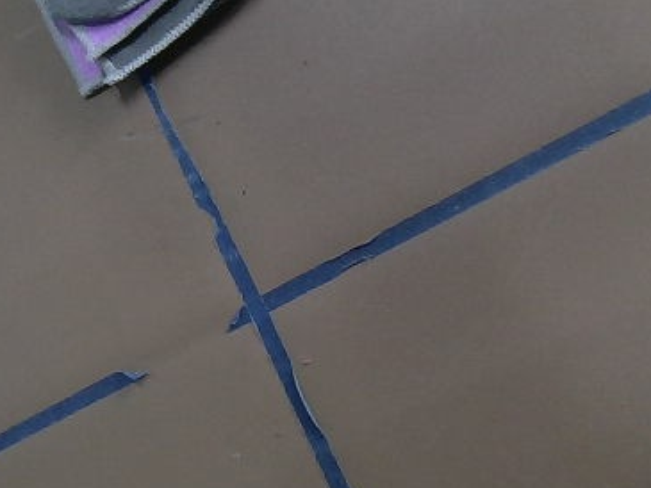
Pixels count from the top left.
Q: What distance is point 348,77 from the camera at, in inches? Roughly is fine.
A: ~17 inches
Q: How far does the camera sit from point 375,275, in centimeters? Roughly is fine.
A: ~41 centimeters
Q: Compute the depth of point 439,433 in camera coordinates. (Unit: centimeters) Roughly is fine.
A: ~40 centimeters
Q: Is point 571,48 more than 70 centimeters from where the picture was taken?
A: Nope
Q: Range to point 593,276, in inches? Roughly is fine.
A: ~15 inches
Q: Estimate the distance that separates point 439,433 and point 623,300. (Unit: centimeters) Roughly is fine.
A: ~11 centimeters
